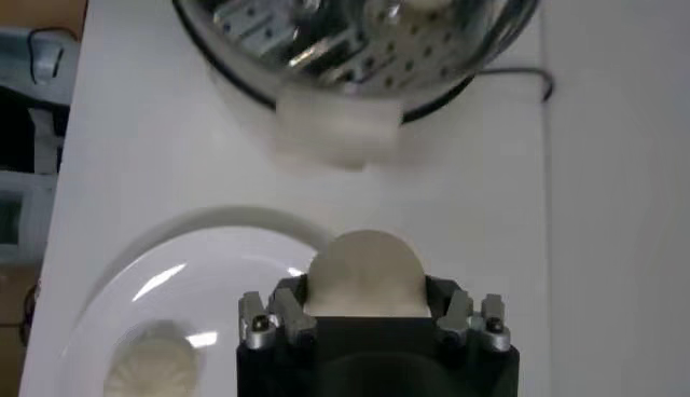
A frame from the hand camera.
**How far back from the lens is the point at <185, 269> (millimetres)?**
~378mm

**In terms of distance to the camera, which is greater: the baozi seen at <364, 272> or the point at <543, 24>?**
The point at <543, 24>

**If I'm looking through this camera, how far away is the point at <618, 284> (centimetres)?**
~37cm

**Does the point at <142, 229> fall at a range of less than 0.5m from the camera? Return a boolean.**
True

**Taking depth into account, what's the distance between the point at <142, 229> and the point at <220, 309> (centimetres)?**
~12cm

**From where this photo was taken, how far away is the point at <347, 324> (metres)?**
~0.16m

